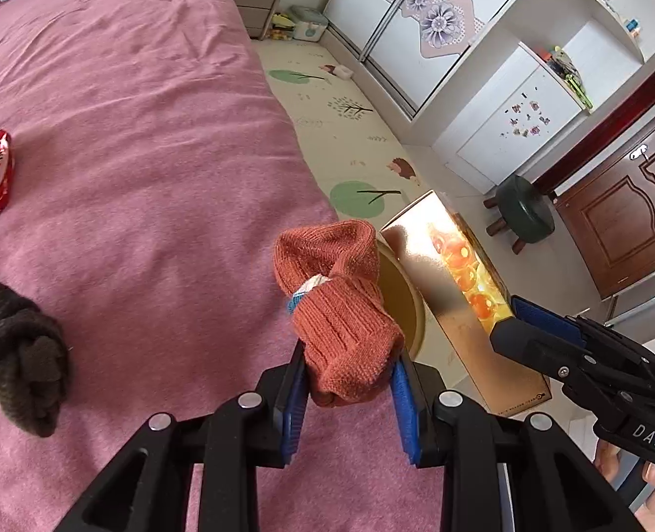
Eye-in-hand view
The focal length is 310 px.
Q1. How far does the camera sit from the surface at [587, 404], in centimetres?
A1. 8.1

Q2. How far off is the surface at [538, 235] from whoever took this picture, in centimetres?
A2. 113.1

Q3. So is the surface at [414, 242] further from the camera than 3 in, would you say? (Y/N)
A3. Y

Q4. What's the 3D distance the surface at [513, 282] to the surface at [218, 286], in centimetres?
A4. 137.2

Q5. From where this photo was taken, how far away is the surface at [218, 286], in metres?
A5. 0.171

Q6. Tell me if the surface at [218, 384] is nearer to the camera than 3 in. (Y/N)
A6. N

